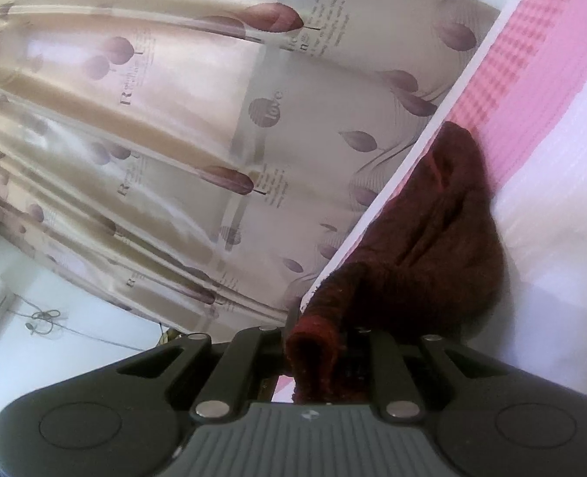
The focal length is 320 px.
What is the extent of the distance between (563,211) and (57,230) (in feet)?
5.77

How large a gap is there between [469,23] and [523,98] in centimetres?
29.8

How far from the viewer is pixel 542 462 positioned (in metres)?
0.03

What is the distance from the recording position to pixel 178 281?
47.29 inches

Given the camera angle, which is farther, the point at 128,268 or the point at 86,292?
the point at 86,292

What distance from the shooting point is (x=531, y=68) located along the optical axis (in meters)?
0.29

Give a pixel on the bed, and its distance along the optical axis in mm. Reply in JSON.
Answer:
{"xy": [573, 191], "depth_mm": 187}

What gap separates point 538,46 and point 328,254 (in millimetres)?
808

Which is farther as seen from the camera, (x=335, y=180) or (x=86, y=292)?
(x=86, y=292)

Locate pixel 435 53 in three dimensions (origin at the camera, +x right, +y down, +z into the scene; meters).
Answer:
(0.273, -0.360, 0.514)

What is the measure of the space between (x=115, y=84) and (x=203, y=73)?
329 millimetres

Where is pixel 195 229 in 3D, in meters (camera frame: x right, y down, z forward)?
(-0.330, -0.030, 1.066)

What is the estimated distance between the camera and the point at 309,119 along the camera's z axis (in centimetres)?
70.9

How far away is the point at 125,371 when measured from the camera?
0.220 ft

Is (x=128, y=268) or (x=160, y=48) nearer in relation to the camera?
(x=160, y=48)

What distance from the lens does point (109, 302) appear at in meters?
1.70

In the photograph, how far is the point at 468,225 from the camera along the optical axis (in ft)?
0.94

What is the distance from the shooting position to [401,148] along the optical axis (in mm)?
700
